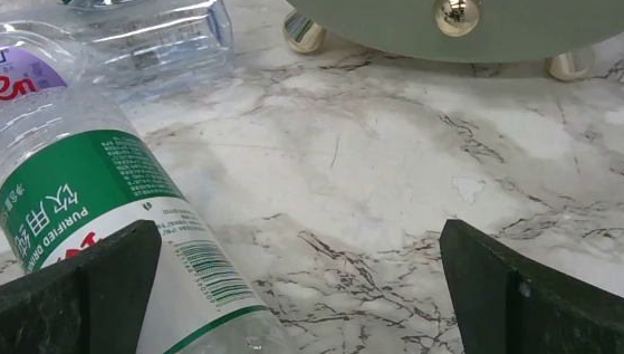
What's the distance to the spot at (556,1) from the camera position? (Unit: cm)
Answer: I'd say 21.9 centimetres.
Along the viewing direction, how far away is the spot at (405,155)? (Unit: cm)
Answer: 25.2 centimetres.
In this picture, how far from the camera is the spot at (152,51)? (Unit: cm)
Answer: 25.7 centimetres from the camera.
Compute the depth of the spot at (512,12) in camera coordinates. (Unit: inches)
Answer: About 8.9 inches from the camera.
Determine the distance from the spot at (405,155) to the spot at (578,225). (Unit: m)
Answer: Best guess: 0.089 metres.
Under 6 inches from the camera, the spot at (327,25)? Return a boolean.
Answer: False
